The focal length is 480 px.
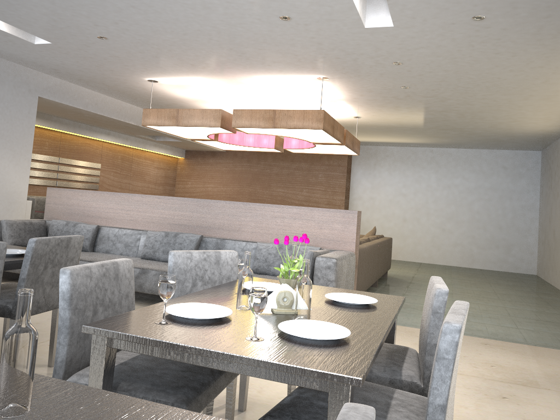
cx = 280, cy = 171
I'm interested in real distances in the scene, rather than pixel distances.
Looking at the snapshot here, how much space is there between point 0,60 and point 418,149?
318 inches

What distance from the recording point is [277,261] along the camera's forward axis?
4.48 metres

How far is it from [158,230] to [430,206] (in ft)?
22.7

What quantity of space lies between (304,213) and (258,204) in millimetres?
502

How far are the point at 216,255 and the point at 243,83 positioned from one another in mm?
4090

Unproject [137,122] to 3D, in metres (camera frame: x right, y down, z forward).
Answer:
(-2.45, -0.85, 8.32)

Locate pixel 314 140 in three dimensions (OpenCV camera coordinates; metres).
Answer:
(0.46, -0.43, 6.49)

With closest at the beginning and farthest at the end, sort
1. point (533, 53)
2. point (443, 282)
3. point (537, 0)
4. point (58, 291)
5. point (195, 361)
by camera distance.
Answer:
1. point (195, 361)
2. point (443, 282)
3. point (58, 291)
4. point (537, 0)
5. point (533, 53)

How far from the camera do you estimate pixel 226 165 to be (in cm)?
1158

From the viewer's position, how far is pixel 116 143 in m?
9.72

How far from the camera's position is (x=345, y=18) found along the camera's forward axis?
3.79 m

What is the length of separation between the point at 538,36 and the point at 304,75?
244 centimetres

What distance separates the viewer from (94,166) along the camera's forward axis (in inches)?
362

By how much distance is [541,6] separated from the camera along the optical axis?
332 cm

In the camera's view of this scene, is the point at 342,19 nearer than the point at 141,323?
No

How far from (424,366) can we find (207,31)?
347 cm

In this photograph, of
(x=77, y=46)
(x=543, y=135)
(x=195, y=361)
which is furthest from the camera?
(x=543, y=135)

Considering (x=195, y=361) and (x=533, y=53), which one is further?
(x=533, y=53)

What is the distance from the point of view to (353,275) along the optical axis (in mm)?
4436

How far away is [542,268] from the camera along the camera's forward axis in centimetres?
911

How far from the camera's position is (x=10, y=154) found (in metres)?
5.95

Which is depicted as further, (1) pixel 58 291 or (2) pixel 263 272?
(2) pixel 263 272

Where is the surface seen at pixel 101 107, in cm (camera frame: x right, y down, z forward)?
(-275, -99, 745)
